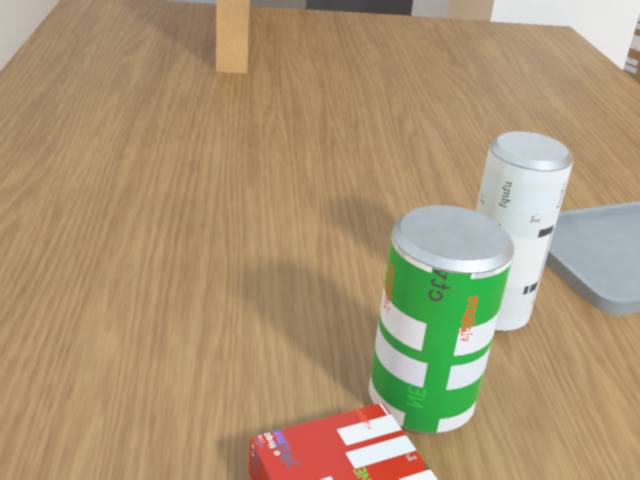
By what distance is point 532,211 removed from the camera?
48.6 centimetres

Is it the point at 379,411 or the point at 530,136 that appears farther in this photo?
the point at 530,136

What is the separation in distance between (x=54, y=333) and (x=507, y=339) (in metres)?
0.307

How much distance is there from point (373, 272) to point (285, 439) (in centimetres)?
21.7

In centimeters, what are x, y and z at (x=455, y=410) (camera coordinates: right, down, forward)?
(7.8, 9.8, 44.1)

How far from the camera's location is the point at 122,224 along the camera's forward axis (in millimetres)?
625

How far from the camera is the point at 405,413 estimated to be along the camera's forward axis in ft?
1.454

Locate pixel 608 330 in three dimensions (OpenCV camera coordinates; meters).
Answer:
(0.209, 0.066, 0.554)

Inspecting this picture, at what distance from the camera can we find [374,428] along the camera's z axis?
1.358 feet

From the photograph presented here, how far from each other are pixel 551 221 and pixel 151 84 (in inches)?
21.85

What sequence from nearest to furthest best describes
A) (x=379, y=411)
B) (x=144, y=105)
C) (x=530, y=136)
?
1. (x=379, y=411)
2. (x=530, y=136)
3. (x=144, y=105)

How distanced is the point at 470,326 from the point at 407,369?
4.6cm

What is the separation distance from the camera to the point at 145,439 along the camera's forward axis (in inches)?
16.97

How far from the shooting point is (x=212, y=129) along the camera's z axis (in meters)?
0.800

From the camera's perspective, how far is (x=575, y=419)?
0.473m

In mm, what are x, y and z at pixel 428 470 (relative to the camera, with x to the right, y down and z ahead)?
(56, 118, 392)

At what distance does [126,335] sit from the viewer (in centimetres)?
50.7

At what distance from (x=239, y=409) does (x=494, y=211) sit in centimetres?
20.5

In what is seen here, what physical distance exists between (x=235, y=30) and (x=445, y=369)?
62.2cm

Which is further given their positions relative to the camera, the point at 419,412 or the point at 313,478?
the point at 419,412

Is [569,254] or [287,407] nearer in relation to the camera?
[287,407]

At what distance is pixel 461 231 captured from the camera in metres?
0.414

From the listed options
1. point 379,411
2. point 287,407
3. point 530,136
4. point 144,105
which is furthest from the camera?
point 144,105
